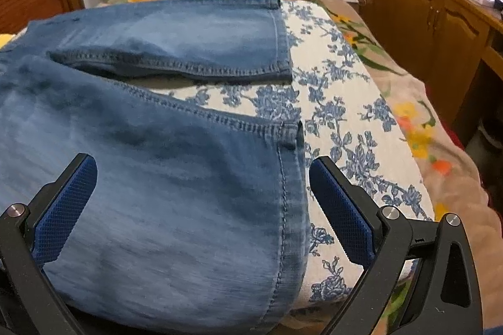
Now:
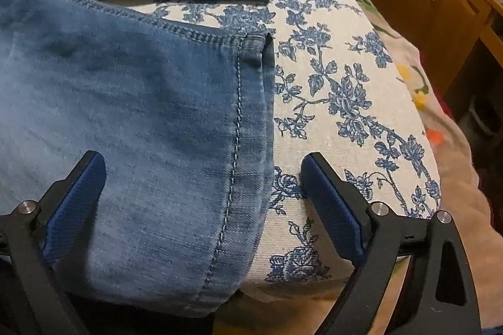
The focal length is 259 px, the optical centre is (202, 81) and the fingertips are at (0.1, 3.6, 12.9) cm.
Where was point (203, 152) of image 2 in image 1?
[260, 219]
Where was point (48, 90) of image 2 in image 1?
[118, 172]
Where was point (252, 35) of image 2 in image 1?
[288, 124]
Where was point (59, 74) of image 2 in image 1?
[129, 160]
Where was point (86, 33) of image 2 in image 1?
[153, 127]
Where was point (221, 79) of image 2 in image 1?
[268, 163]
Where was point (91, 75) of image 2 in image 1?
[161, 162]
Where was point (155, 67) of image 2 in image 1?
[217, 156]
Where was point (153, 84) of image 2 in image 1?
[217, 169]
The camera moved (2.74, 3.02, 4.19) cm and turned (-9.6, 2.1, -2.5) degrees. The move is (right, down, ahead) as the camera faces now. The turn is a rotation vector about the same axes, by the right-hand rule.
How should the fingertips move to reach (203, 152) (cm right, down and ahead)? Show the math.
Match in image 1: (260, 219)
Lens distortion: too large to triangulate
Depth ~ 11.4 cm
Right of the camera = (x - centre x) * depth / focal length = (203 - 202) * 11.4 / 259 = 0.0 cm
Down from the camera = (y - centre y) * depth / focal length = (152 - 81) * 11.4 / 259 = 3.1 cm
Offset = (right, down, depth) - fingertips = (0.0, 3.1, 11.4) - (0.1, 3.6, 12.9) = (-0.1, -0.5, -1.5) cm
Between the fingers? yes
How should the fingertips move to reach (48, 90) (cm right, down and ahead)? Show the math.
Match in image 1: (118, 172)
Lens distortion: too large to triangulate
Depth ~ 13.9 cm
Right of the camera ~ -9.5 cm
Down from the camera ~ 0.5 cm
Offset = (right, down, depth) - fingertips = (-9.5, 0.5, 13.9) - (0.1, 3.6, 12.9) = (-9.6, -3.1, 1.0) cm
Between the fingers? no
